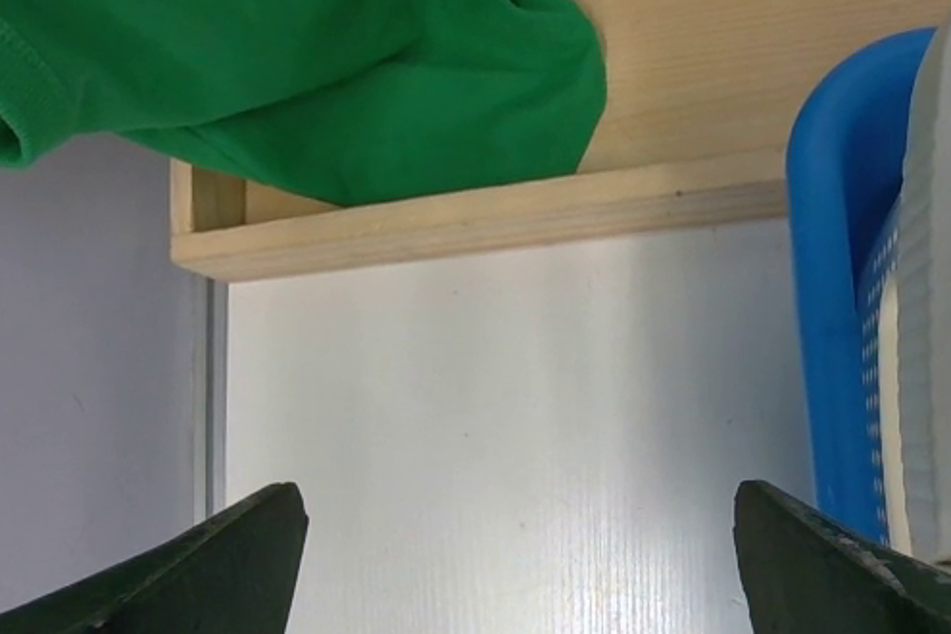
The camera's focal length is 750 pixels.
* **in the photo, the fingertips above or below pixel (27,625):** above
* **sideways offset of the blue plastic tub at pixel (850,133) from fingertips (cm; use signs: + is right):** 11.3
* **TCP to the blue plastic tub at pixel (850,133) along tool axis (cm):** 14.9
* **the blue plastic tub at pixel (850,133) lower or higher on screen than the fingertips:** higher
